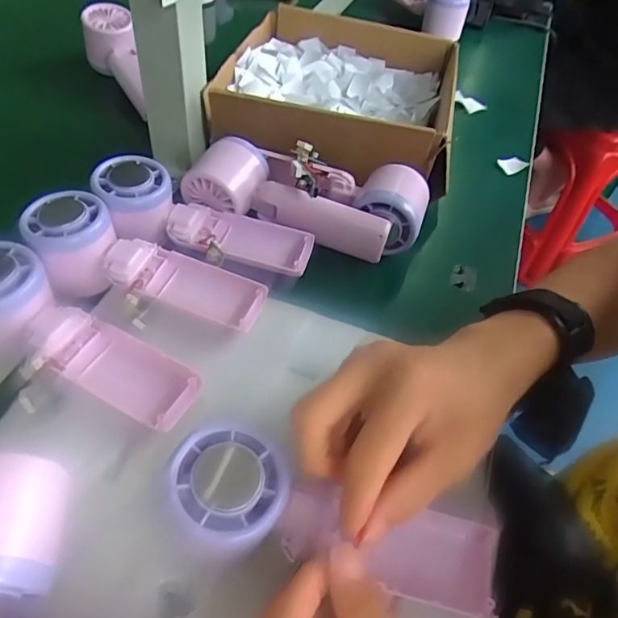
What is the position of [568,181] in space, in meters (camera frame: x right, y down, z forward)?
(0.676, -0.331, 1.366)

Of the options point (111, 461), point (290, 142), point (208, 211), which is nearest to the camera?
point (111, 461)

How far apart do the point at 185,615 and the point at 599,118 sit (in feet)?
4.411

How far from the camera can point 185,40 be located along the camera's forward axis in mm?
403

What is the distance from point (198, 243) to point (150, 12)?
0.547 ft

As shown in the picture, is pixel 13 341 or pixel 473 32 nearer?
pixel 13 341

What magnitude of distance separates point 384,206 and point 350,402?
205 mm

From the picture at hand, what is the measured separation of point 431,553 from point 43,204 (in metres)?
0.321

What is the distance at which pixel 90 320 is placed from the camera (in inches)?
13.01

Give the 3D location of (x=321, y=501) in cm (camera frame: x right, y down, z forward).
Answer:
(0.6, 9.5, 25.9)

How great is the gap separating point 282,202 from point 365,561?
10.04 inches

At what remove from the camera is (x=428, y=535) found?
0.856ft

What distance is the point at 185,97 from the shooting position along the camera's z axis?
430 millimetres

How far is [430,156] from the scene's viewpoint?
1.438 feet

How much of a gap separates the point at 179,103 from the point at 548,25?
689 millimetres

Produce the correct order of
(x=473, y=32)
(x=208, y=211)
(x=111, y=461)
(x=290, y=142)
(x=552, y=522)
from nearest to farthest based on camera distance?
(x=111, y=461) < (x=552, y=522) < (x=208, y=211) < (x=290, y=142) < (x=473, y=32)

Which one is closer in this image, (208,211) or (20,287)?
(20,287)

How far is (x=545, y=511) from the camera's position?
14.17 inches

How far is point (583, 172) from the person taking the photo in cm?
134.3

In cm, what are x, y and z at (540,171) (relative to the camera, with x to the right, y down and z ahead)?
(57.9, -34.4, 130.9)

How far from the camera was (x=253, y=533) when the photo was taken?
22.6 centimetres

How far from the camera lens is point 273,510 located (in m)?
0.234

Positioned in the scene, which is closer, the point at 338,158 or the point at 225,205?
the point at 225,205
